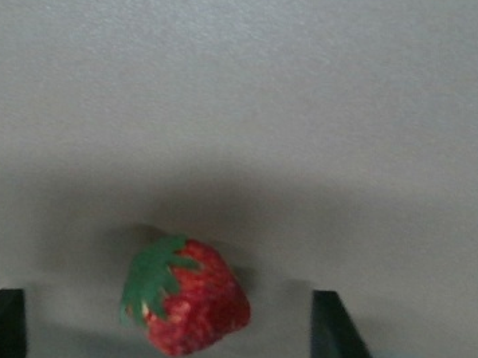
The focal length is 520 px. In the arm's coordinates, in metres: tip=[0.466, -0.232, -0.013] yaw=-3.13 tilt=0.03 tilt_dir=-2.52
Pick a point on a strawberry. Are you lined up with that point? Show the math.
Strawberry: pixel (184, 294)
Spot straight below the gripper: (168, 305)
Gap right in the image ≈ 0.005 m
Gap up in the image ≈ 0.017 m
Image right, in the arm's axes = (cos(yaw), sin(yaw)) = (cos(-3.13), sin(-3.13)) = (-1.000, -0.012)
Image up, in the arm's axes = (-sin(yaw), cos(yaw)) = (0.012, -1.000)
Move = gap right × image right + gap up × image up = 0.005 × (-1.000, -0.012) + 0.017 × (0.012, -1.000) = (-0.005, -0.017) m
Goal = tip + move = (0.466, -0.232) + (-0.005, -0.017) = (0.461, -0.249) m
Distance to move = √((-0.005)² + (-0.017)²) = 0.018 m
Lined up (within 0.02 m)? 0.018 < 0.02, so yes
